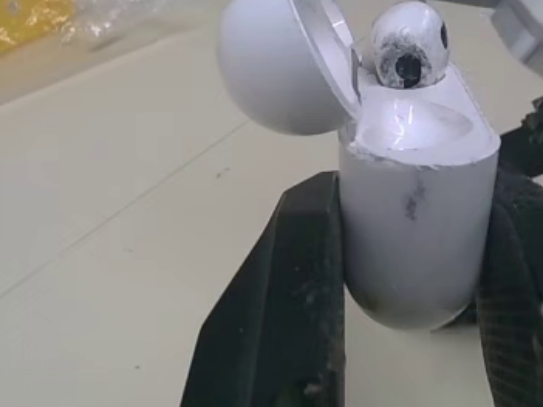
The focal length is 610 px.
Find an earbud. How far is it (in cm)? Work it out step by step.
Pixel: (409, 36)
Opposite edges: (370, 51), (448, 38)
Size in the image = √((448 - 370)² + (51 - 38)²) = 79 px
True size ≈ 1.1 cm
Depth = focal length × true size / size in the image = 610 × 1.1 / 79 = 8.5 cm
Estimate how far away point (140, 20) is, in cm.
57.6
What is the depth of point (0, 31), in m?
0.489
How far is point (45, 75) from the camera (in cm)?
46.9
